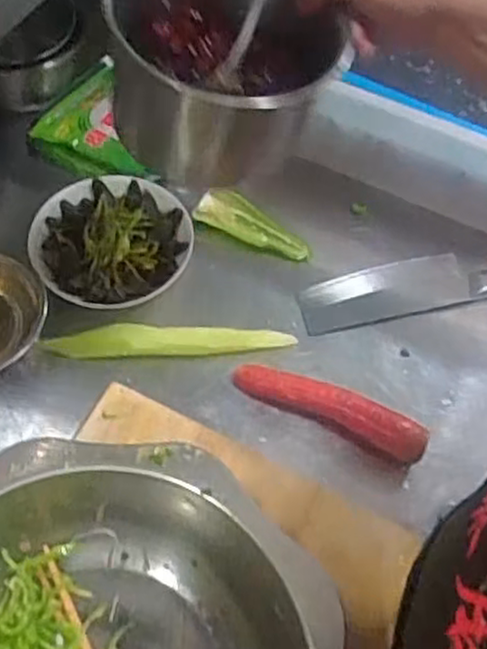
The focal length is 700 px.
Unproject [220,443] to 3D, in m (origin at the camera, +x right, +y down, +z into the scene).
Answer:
(-0.022, 0.110, 0.666)

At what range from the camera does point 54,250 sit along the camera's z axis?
29.85 inches

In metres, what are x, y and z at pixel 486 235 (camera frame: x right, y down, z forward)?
(0.294, -0.108, 0.846)

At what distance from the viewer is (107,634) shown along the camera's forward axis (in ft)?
1.87

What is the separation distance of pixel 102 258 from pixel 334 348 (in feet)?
0.86

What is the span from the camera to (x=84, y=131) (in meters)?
0.83

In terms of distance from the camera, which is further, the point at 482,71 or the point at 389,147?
the point at 389,147

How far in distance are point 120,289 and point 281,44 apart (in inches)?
13.47

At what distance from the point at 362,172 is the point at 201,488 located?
451mm

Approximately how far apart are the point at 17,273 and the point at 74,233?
0.10 meters

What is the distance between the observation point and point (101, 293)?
2.370ft

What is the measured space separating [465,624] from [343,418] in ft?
1.26

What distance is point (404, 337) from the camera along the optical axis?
75.6cm

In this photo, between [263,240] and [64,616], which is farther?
[263,240]

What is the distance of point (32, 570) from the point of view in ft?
1.88

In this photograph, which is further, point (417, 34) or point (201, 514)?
point (201, 514)

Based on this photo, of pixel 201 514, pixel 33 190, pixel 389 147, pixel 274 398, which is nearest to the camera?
pixel 201 514

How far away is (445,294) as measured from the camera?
785mm

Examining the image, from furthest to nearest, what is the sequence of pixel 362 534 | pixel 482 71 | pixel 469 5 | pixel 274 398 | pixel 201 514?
1. pixel 274 398
2. pixel 362 534
3. pixel 201 514
4. pixel 482 71
5. pixel 469 5

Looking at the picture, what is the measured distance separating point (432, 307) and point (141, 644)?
446 millimetres

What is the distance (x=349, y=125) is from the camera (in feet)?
2.45

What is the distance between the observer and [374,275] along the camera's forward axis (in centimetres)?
79.4

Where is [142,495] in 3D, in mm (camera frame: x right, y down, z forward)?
(-78, 130, 549)
